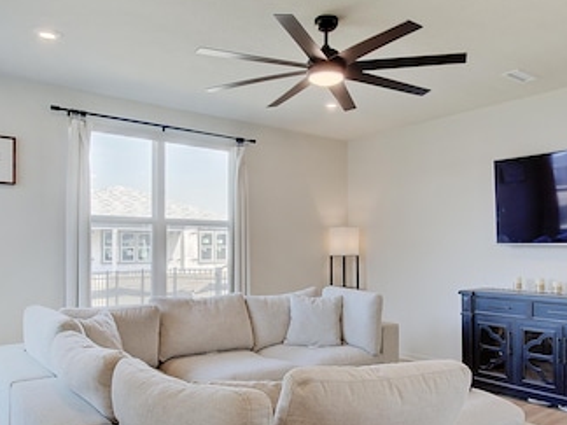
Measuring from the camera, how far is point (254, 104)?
479 centimetres

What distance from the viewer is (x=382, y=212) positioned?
586cm

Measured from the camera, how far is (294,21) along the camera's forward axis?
2.35 m

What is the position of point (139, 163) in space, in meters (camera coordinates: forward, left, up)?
(4.79, 1.38, 0.45)

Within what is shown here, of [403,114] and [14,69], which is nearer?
[14,69]

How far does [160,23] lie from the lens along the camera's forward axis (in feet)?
10.3

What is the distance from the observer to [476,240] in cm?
486

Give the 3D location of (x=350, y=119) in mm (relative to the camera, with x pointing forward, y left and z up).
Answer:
(5363, -728, 977)

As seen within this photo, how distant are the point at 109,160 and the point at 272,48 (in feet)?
6.64

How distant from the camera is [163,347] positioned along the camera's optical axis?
3.59m

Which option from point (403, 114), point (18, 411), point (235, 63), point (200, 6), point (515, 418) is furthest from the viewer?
point (403, 114)

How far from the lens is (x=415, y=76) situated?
13.2 feet

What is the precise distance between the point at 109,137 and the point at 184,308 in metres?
1.87

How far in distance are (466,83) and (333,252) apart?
2.55 metres

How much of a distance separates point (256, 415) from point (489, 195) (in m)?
4.28

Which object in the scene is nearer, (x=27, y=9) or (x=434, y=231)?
(x=27, y=9)

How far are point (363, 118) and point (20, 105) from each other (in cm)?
322

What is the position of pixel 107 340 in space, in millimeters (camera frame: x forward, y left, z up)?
(2947, 1064, -783)

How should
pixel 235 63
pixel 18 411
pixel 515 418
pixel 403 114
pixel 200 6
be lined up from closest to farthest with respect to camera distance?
pixel 18 411 → pixel 515 418 → pixel 200 6 → pixel 235 63 → pixel 403 114

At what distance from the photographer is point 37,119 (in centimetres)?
423

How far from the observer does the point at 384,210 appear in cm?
584

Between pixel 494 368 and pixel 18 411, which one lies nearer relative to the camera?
pixel 18 411

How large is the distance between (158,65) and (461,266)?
3.42 metres
